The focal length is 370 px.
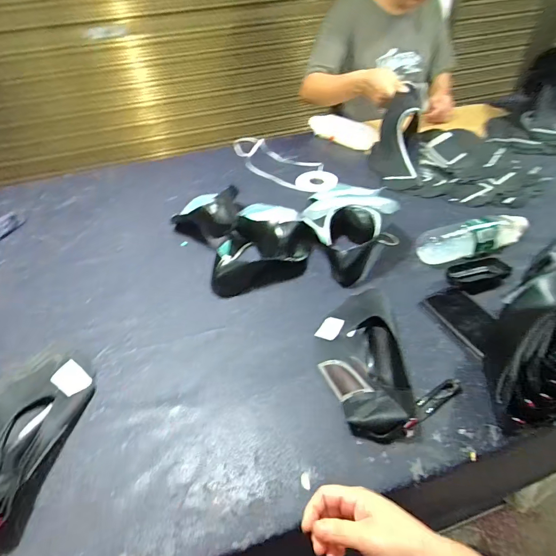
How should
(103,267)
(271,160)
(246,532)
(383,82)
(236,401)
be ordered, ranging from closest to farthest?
1. (246,532)
2. (236,401)
3. (103,267)
4. (383,82)
5. (271,160)

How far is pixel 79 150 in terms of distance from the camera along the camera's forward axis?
6.756ft

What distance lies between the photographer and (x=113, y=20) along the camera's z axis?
1.76 m

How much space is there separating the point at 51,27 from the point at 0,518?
211.4cm

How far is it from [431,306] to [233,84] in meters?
1.97

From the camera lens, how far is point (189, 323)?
61.2 centimetres

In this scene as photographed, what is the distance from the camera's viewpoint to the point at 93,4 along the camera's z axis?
67.15 inches

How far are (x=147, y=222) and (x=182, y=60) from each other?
1662 millimetres

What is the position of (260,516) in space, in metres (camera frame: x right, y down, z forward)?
(-0.019, 0.258, 0.398)

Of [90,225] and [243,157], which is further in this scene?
[243,157]

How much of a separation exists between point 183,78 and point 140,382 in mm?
2039

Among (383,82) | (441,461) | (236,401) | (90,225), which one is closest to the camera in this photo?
(441,461)

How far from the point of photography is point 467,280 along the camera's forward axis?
649 millimetres

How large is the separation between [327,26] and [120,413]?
1280 millimetres

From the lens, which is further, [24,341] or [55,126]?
[55,126]

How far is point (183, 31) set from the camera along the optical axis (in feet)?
6.68

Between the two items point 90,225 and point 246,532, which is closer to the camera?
point 246,532

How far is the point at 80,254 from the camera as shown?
2.492ft

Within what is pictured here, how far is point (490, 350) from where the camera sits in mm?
490

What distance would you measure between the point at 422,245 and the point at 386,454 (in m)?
0.41

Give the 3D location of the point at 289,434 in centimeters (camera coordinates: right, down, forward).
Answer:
(1.5, 19.8, 46.7)

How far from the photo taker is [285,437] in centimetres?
46.4

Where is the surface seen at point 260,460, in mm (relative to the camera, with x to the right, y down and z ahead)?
(-21, 221, 444)
